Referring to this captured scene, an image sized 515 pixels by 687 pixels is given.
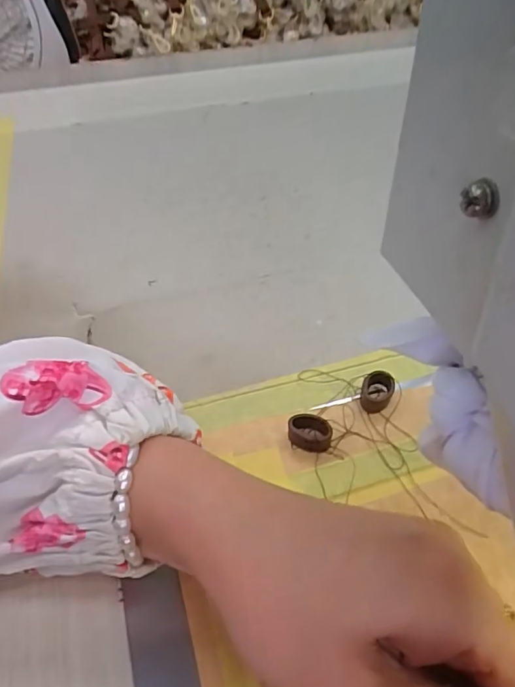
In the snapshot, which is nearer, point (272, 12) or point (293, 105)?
point (293, 105)

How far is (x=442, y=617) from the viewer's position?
134 millimetres

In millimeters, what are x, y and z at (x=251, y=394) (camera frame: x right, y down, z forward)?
(-3, 26, 268)

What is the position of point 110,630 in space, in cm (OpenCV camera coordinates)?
(-5.5, 10.8, 19.6)

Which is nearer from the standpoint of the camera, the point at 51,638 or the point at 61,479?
the point at 61,479

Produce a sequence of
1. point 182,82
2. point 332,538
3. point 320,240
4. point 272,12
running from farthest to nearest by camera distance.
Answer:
point 272,12, point 182,82, point 320,240, point 332,538

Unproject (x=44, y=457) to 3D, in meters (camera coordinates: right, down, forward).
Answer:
(-0.068, 0.036, 0.165)

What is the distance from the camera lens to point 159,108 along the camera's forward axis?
20.67 inches

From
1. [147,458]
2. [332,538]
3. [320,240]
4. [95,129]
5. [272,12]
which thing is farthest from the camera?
[272,12]

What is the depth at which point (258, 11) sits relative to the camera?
0.852 m

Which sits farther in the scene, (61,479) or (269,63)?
(269,63)

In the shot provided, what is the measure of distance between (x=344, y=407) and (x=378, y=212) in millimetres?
518

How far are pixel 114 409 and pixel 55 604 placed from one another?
0.306ft

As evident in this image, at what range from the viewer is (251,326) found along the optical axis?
30.4cm

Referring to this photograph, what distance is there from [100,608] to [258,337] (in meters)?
0.157

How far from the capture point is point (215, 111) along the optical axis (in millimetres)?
539

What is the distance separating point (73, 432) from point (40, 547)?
4.0cm

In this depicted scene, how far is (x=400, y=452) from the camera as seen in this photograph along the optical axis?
239mm

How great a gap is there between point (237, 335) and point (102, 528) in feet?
0.498

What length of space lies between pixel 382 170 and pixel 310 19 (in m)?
0.366

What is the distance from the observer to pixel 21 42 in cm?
65.3

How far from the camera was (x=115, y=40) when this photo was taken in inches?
32.39

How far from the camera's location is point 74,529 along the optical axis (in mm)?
167
